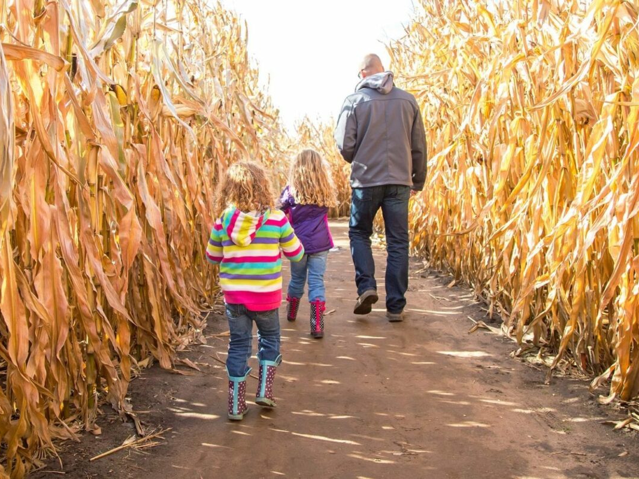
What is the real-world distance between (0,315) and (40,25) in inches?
43.6

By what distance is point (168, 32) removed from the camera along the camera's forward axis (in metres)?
3.93

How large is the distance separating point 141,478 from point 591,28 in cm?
255

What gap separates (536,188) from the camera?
3.56m

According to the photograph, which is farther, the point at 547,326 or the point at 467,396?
the point at 547,326

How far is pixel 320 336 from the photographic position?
4330mm

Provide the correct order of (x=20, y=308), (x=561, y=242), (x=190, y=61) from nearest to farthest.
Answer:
(x=20, y=308) < (x=561, y=242) < (x=190, y=61)

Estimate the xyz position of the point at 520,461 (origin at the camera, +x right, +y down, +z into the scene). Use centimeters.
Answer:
(68, 75, 258)

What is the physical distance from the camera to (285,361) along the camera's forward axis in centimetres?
384

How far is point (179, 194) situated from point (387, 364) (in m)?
1.33

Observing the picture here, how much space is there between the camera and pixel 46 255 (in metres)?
2.29

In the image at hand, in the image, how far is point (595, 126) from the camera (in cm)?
302

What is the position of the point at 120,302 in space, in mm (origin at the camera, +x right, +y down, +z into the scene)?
(-717, 228, 2653)

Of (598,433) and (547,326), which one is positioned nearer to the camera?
(598,433)

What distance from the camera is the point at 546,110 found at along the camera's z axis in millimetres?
3519

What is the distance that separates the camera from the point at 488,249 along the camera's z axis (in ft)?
16.6

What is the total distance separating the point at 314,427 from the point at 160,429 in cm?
60

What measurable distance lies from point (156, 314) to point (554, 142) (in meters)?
2.00

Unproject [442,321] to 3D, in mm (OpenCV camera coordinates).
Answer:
(766, 510, 4743)

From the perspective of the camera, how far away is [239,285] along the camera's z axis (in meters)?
3.13

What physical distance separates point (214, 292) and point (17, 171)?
312 cm

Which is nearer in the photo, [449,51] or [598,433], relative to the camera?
[598,433]

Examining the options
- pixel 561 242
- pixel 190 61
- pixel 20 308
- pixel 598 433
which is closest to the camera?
pixel 20 308
